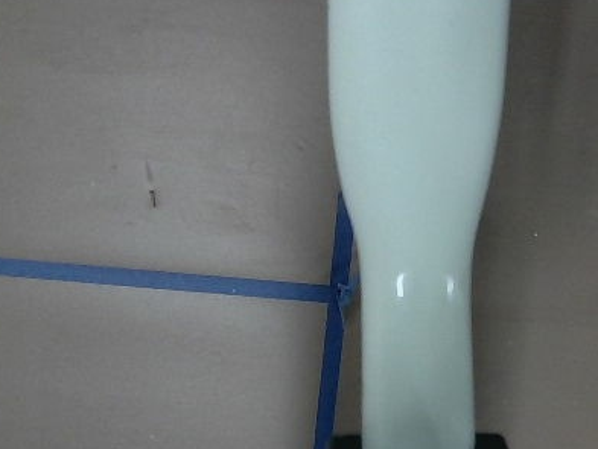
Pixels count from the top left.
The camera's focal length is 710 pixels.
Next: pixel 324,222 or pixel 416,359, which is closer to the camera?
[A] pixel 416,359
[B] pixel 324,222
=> A
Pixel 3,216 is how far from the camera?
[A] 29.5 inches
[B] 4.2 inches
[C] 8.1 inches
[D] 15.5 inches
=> D
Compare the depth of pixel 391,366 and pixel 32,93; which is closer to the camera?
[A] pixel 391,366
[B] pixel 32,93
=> A
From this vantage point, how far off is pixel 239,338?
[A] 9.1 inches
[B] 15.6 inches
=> B
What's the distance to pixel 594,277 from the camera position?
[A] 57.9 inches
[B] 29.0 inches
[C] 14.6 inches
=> C
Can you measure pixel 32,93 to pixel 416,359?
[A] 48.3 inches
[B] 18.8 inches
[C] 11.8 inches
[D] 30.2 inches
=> C
